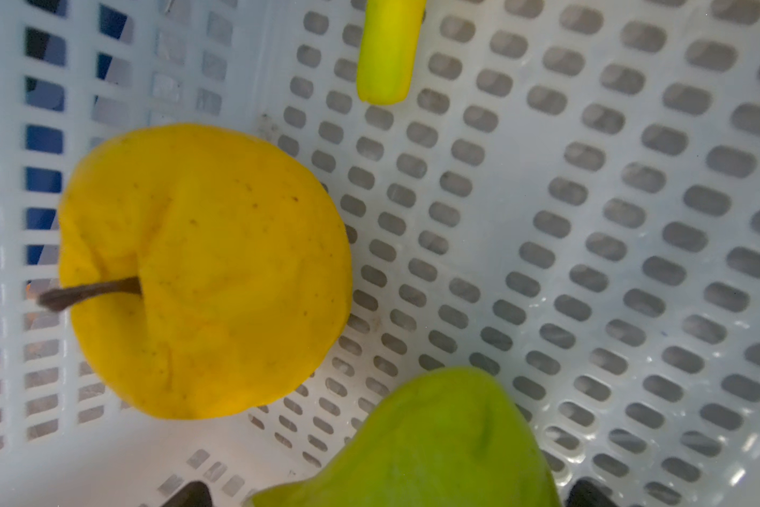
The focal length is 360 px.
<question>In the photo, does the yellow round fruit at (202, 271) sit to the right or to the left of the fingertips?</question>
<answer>Left</answer>
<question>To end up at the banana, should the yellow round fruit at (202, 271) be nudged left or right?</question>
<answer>Right</answer>
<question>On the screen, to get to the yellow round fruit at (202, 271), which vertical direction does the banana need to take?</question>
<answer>Down</answer>
